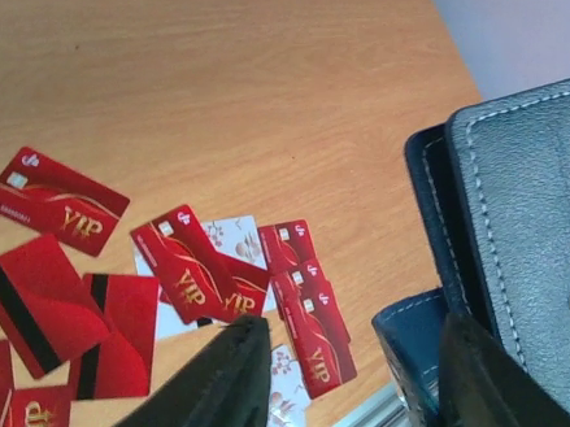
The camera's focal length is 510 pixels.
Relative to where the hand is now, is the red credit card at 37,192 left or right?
Should be left.
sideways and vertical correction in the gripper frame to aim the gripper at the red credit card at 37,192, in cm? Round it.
Move 23cm to the left and 11cm down.
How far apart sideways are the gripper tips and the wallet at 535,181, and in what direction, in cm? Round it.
Probably 4cm to the right.
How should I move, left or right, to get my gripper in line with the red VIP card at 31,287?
Left, no doubt.
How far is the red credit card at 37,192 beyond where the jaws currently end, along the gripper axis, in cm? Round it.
25cm.
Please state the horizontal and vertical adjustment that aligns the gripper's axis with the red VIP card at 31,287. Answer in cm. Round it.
Shift 22cm to the left and 15cm down.
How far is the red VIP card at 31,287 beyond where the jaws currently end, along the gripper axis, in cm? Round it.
Close to 20cm.
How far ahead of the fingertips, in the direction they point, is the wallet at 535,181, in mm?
Approximately 32mm.
